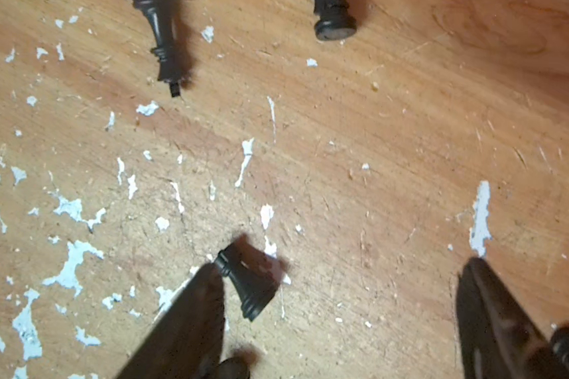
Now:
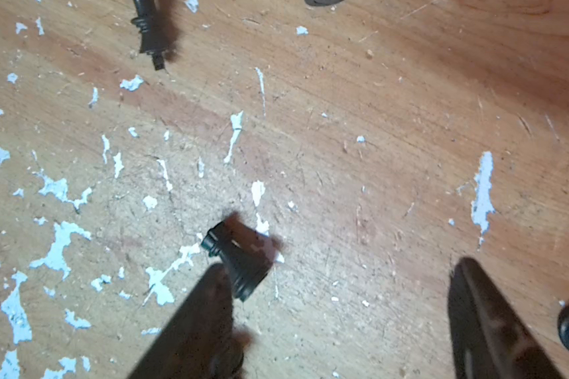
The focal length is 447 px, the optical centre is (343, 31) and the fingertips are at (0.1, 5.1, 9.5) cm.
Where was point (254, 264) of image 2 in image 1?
[262, 285]
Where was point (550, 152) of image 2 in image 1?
[543, 183]
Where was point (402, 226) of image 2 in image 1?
[404, 251]
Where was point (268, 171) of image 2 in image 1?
[277, 196]
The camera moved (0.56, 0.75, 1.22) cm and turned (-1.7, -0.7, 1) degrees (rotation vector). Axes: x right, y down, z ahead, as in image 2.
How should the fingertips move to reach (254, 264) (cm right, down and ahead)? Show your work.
Match in image 1: (262, 285)
Lens distortion: small
With the camera's turn undone = (262, 285) rotated by (1.7, 0.7, -1) degrees = (273, 269)
Shift in x = 273 - 254 = 19 px
Pixels from centre = 273 - 343 = -70 px
Depth = (focal length * move right - pixels from centre * move ahead) / shift = (447 * 0.56 - (-70) * 1.22) / 19 = (250.32 - (-85.4)) / 19 = 335.72 / 19 = 17.7 cm
Right of the camera: about -3.5 cm
Down from the camera: about 8.6 cm
Offset = (right, down, depth) - fingertips = (-3.5, 8.6, 17.7) - (0.1, 5.1, 9.5) = (-3.6, 3.5, 8.2) cm
Is that point where the fingertips would close? no
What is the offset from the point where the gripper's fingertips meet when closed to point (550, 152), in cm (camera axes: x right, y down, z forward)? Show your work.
Match in image 1: (543, 183)
Lens distortion: small, but non-square pixels can throw off triangulation
Estimated depth: about 16.6 cm
Right of the camera: about 7.7 cm
Down from the camera: about 4.2 cm
Offset = (right, down, depth) - fingertips = (7.7, 4.2, 16.6) - (0.1, 5.1, 9.5) = (7.6, -0.9, 7.1) cm
Is that point where the fingertips would close? no
